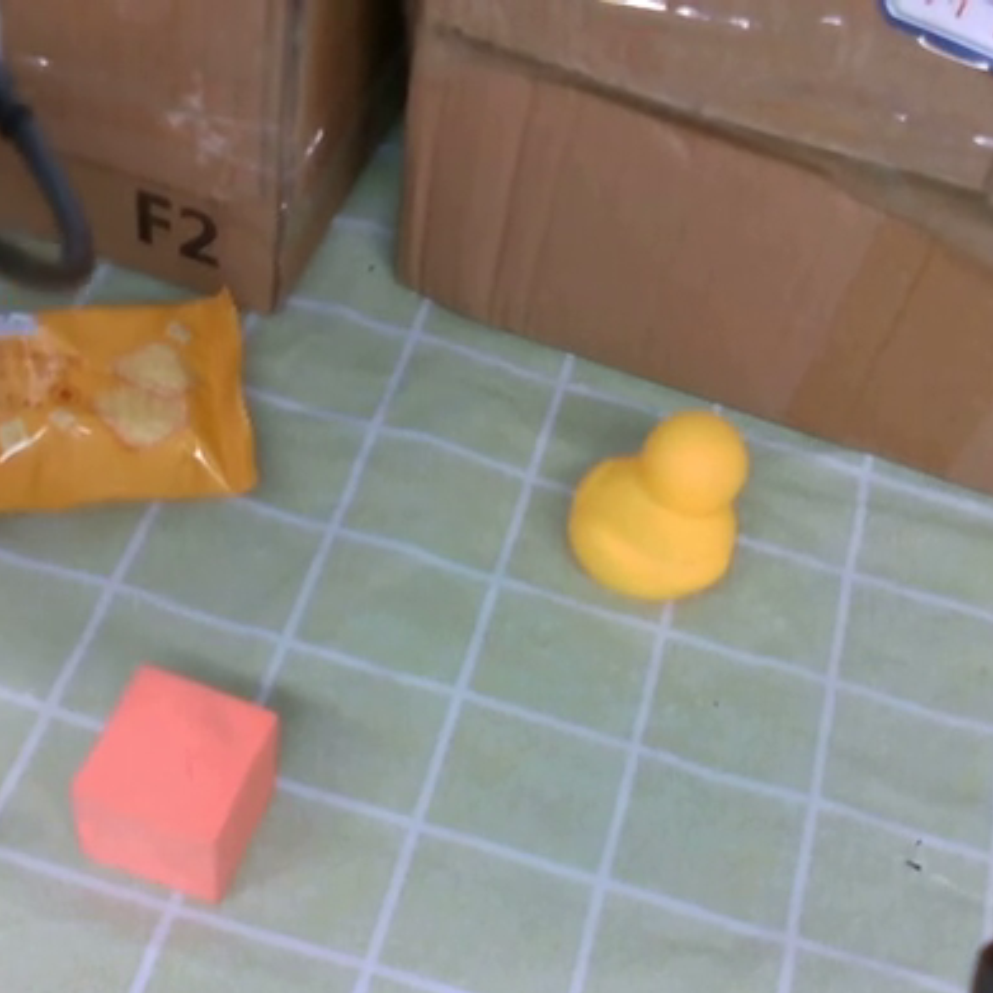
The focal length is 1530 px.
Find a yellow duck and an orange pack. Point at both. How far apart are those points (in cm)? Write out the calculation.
Yellow duck: pixel (653, 526), depth: about 41.5 cm
Orange pack: pixel (72, 407), depth: about 40.5 cm
Offset in the image plane: about 15.7 cm
Depth offset = 41.5 - 40.5 = 1.0 cm
Distance = sqrt(offset in the image plane^2 + depth offset^2) = sqrt(15.7^2 + 1.0^2) = 15.7 cm
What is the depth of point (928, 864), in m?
0.40
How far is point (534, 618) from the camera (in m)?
0.42
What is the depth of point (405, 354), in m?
0.47
